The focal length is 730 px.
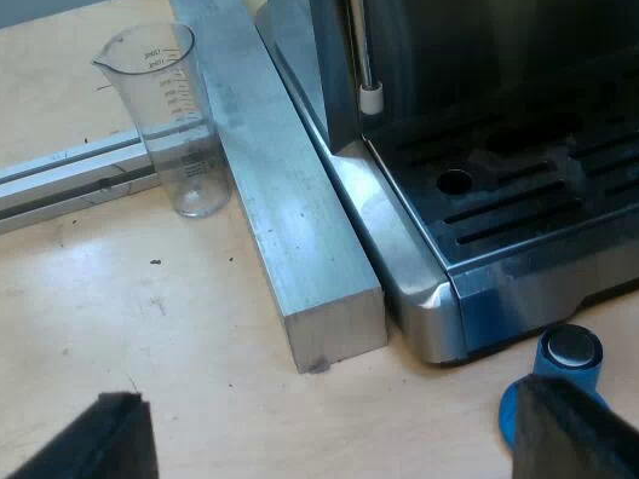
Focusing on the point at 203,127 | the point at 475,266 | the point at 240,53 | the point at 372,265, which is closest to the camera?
the point at 475,266

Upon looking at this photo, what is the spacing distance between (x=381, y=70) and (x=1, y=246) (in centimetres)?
27.6

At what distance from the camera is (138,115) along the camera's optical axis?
1.391 feet

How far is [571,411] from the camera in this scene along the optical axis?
9.5cm

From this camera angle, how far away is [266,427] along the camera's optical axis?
369mm

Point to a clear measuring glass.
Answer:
(174, 119)

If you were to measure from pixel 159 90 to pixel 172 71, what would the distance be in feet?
0.042

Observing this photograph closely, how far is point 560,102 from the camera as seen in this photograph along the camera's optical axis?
425 mm

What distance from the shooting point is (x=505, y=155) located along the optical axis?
0.402 m

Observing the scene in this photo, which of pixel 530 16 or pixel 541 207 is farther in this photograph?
pixel 530 16

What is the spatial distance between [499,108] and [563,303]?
12.5cm

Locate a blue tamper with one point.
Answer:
(559, 373)

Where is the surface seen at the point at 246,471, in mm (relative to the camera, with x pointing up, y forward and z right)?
(-113, 354, -36)

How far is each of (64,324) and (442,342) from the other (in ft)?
0.739

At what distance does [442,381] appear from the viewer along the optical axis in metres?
0.374

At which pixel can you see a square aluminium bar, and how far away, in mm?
[281,209], 404 mm

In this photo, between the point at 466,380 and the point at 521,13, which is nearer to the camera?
the point at 466,380

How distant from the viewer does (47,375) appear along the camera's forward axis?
1.347 feet

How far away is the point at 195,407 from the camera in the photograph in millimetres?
383

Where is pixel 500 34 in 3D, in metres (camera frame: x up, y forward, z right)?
(0.113, 0.413, 0.099)
